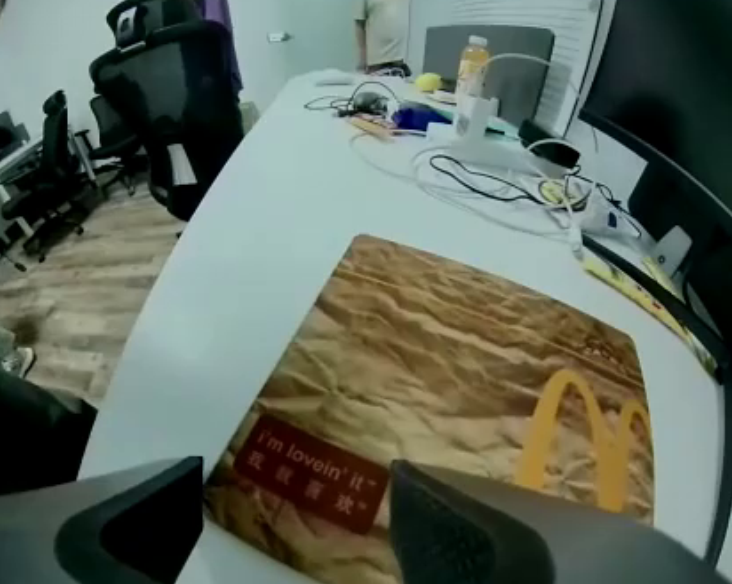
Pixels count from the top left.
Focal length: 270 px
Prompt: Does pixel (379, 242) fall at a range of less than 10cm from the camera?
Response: no

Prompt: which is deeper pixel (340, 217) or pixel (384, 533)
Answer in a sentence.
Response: Of the two, pixel (340, 217) and pixel (384, 533), the farther is pixel (340, 217).

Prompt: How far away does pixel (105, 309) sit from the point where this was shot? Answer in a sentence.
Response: From the viewpoint of this photo, pixel (105, 309) is 89.1cm away.

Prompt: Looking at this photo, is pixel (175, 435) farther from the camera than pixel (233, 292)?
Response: no

